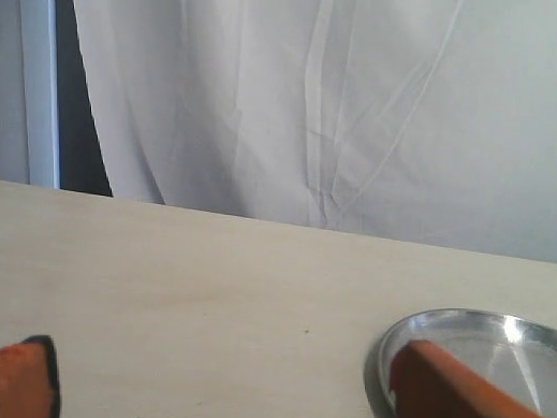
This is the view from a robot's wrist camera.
Q: How much lateral travel brings the tool tip in line with the plate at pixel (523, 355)?
A: Right 25.9 cm.
Q: Give the depth of the plate relative to the camera.
A: 47.0 cm.
